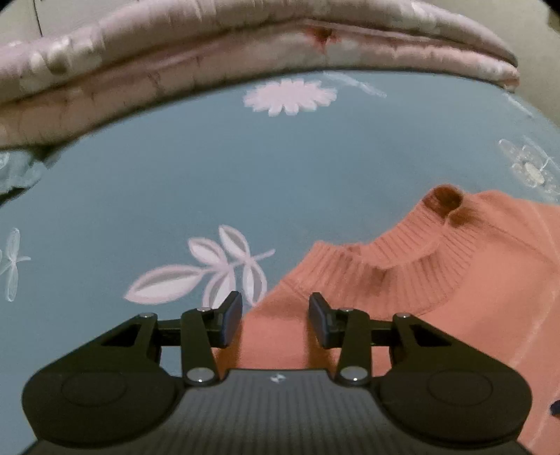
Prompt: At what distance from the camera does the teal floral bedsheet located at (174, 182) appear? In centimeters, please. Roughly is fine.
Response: 26cm.

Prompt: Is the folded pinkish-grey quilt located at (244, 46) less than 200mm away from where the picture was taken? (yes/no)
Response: No.

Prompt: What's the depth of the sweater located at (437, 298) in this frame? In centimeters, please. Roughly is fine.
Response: 16cm.

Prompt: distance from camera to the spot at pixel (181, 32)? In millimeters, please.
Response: 308mm.

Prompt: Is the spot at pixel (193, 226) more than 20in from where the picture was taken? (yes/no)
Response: No.

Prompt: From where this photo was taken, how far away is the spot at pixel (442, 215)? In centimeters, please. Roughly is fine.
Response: 20cm.

